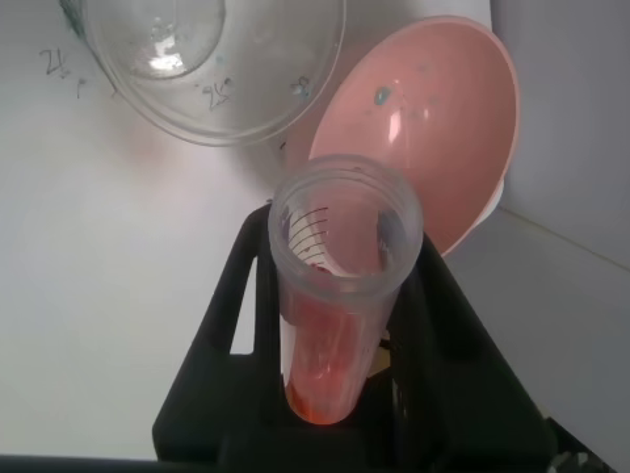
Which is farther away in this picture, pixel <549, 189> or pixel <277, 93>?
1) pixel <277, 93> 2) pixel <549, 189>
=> 2
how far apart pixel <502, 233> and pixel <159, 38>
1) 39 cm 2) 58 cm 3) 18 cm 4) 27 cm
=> 1
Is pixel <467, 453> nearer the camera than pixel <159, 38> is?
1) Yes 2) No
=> 1
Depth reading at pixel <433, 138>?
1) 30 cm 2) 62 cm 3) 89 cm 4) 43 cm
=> 1
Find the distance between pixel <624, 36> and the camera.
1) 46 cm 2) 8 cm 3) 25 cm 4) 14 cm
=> 3
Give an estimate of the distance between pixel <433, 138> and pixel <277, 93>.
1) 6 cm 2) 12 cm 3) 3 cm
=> 2
